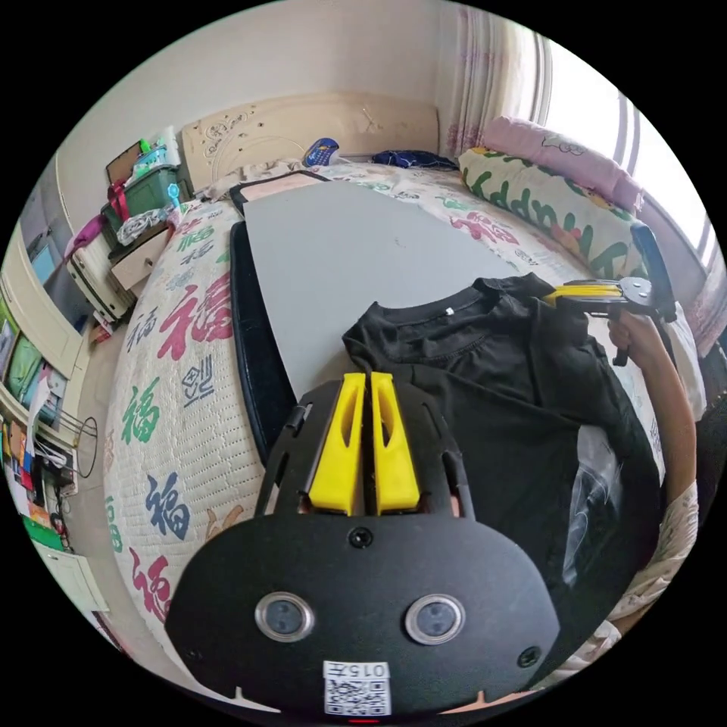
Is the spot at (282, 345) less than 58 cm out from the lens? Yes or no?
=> Yes
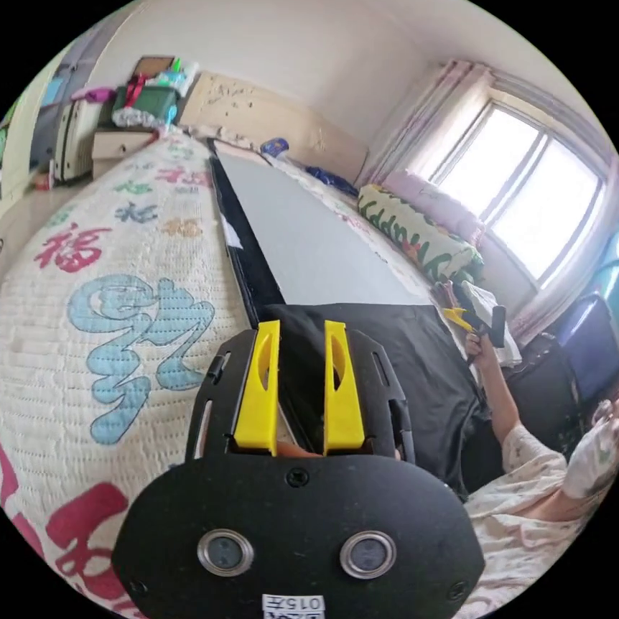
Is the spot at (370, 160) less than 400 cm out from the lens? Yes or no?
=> Yes
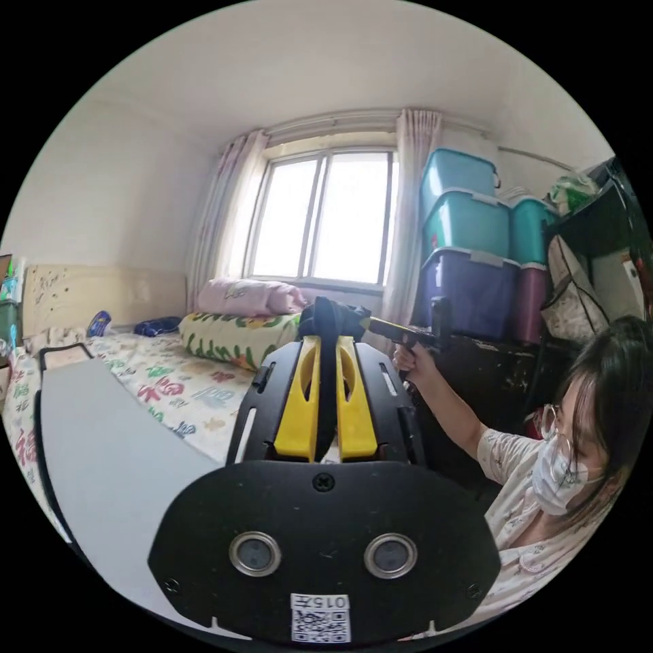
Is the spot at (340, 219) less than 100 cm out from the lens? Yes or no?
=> No
